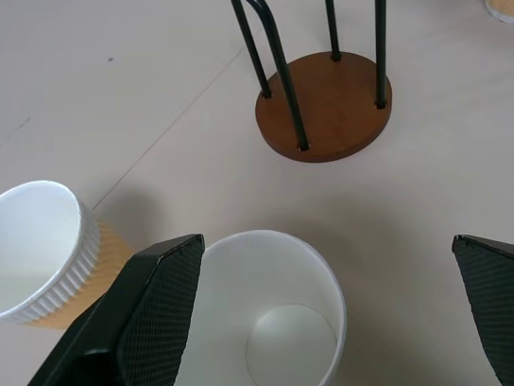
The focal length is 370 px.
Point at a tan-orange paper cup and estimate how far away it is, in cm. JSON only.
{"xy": [58, 278], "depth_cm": 18.3}
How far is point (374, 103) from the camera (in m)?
0.28
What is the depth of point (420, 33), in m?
0.31
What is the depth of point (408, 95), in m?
0.28
